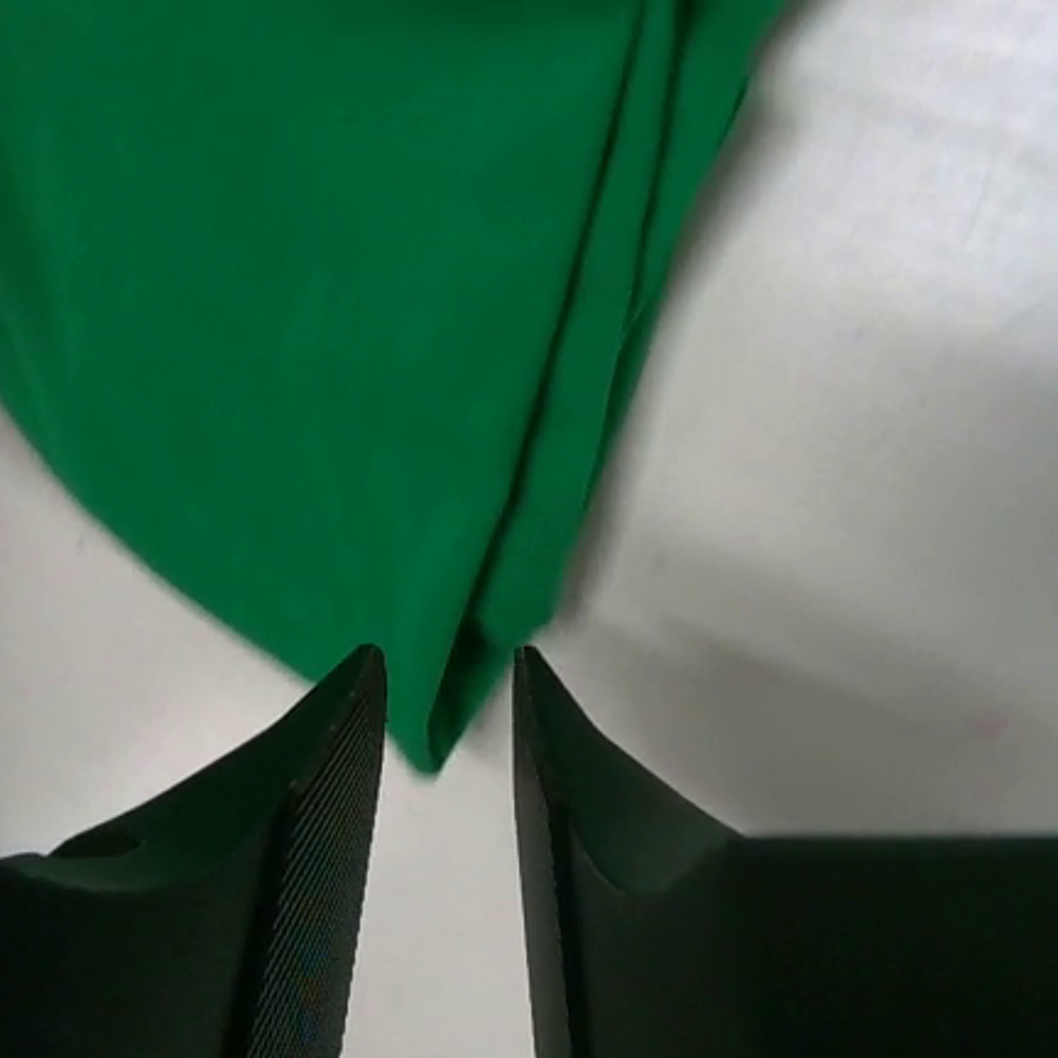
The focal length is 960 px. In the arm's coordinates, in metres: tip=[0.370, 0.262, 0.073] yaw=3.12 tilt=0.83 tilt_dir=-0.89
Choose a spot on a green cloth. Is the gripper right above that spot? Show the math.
Green cloth: at (297, 241)
Spot straight below the gripper: (627, 573)
Offset right in the picture ≈ -0.059 m
Offset up in the picture ≈ 0.065 m
Picture right, in the arm's axes = (cos(yaw), sin(yaw)) = (cos(3.12), sin(3.12)) = (-1.000, 0.022)
Picture up, in the arm's axes = (-sin(yaw), cos(yaw)) = (-0.022, -1.000)
Move = offset right × picture right + offset up × picture up = -0.059 × (-1.000, 0.022) + 0.065 × (-0.022, -1.000) = (0.058, -0.066) m
Target = tip + move = (0.370, 0.262) + (0.058, -0.066) = (0.428, 0.196) m
Distance to move = √(0.058² + (-0.066)²) = 0.088 m
Lined up (within 0.02 m)? 0.088 ≥ 0.02, so no
